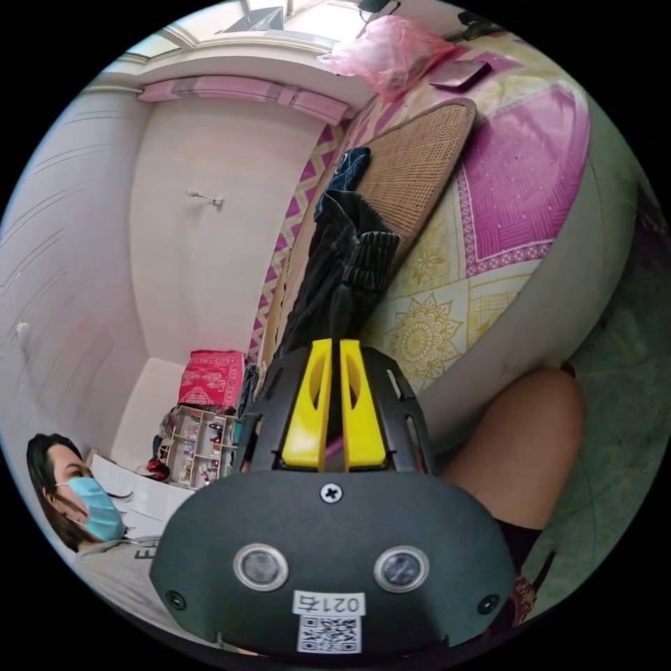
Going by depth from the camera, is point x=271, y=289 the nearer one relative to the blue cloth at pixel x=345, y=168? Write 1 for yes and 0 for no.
0

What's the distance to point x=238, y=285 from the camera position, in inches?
124.6 in

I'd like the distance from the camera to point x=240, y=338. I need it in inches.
158.6 in

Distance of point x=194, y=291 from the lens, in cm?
298.0 cm

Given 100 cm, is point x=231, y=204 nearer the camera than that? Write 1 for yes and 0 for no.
0

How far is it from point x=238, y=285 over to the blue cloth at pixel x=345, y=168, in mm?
3114 mm

